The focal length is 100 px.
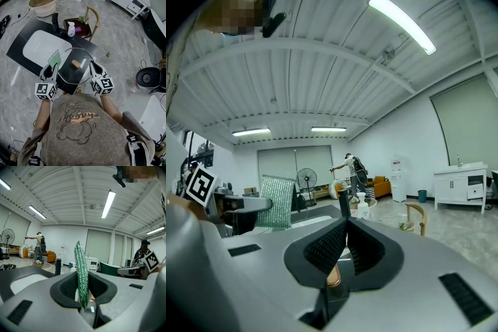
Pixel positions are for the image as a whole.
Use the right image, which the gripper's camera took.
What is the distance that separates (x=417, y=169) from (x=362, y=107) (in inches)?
93.65

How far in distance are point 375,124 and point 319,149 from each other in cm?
273.3

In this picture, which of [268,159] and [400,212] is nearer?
[400,212]

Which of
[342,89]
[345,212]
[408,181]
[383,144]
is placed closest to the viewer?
[345,212]

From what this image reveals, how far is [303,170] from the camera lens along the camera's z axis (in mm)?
3628

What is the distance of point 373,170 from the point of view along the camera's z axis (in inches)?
141.30

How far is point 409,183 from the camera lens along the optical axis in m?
2.16

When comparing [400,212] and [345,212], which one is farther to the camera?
[400,212]

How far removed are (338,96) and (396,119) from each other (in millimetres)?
1825

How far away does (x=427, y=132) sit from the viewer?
161.7cm

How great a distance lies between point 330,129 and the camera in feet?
10.20

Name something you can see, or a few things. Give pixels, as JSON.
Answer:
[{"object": "knob", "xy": [333, 277]}]

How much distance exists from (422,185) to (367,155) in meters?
2.38

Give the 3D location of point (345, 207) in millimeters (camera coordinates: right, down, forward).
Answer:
(70, 218, 487)

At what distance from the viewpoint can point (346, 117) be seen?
3032mm

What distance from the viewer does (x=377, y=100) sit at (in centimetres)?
226.7

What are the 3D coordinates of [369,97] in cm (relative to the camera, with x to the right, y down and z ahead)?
(93.7, -183.3, 215.6)

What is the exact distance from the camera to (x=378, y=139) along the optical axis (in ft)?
10.41
